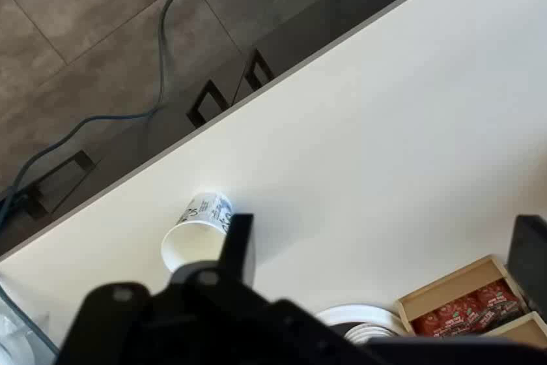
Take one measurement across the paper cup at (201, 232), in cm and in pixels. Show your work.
Real size ≈ 12.0 cm
Edges: (173, 271), (227, 198)
Size in pixels = √((227 - 173)² + (271 - 198)²) = 91 px
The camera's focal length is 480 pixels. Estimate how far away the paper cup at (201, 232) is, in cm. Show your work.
Depth = focal length × real size / size in pixels = 480 × 12.0 / 91 = 63.3 cm
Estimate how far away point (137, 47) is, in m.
1.41
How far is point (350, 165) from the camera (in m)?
0.65
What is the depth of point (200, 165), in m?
0.65
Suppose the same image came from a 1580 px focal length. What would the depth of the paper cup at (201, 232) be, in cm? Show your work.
Depth = focal length × real size / size in pixels = 1580 × 12.0 / 91 = 208.4 cm
